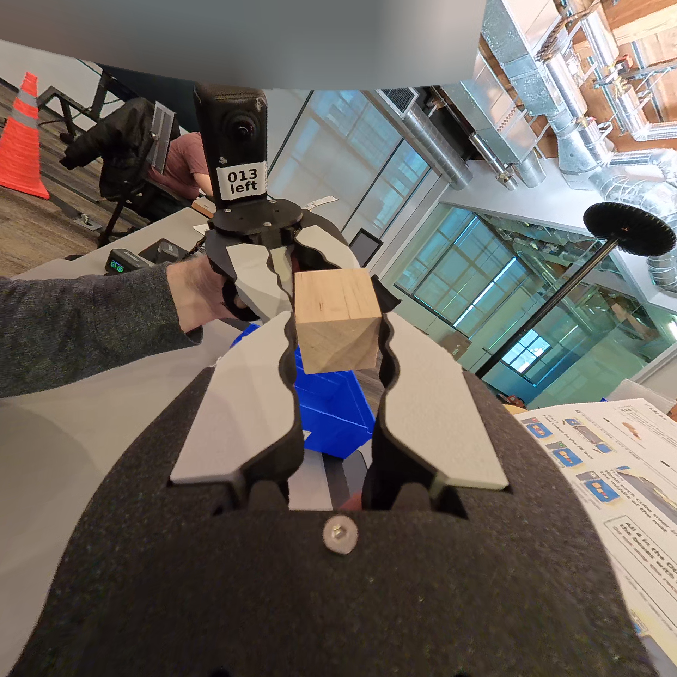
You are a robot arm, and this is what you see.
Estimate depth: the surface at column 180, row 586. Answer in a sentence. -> From the viewpoint of this photo, the surface at column 180, row 586 is 0.04 metres away.
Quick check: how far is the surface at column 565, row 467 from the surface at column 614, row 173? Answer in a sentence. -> The distance separating the surface at column 565, row 467 and the surface at column 614, row 173 is roughly 3.46 metres.
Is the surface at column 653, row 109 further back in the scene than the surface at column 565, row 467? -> yes
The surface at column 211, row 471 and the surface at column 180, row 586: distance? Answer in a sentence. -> The distance separating the surface at column 211, row 471 and the surface at column 180, row 586 is roughly 0.02 metres.
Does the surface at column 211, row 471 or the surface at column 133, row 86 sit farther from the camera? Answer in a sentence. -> As for the surface at column 211, row 471 and the surface at column 133, row 86, the farther away is the surface at column 133, row 86.
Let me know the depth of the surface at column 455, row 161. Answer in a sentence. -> From the look of it, the surface at column 455, row 161 is 4.33 metres from the camera.
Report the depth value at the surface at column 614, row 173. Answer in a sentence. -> The depth of the surface at column 614, row 173 is 2.51 metres.
